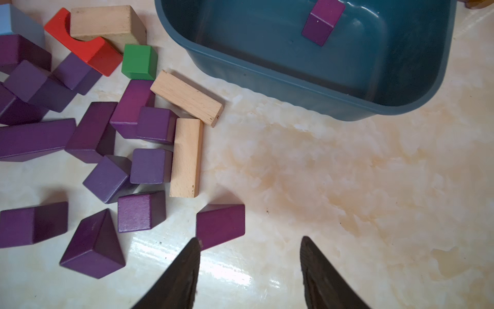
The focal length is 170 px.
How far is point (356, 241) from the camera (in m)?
0.185
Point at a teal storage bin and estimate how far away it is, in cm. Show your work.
Location: (267, 78)
Opposite edges: (193, 60), (447, 60)
Size in the image = 447 - 193 = 254 px
Real size ≈ 22.0 cm
Depth = focal length * real size / size in the image = 170 * 22.0 / 254 = 14.7 cm
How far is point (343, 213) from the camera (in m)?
0.188
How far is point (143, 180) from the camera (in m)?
0.156
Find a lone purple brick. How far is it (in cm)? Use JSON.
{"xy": [220, 225], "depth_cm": 15.6}
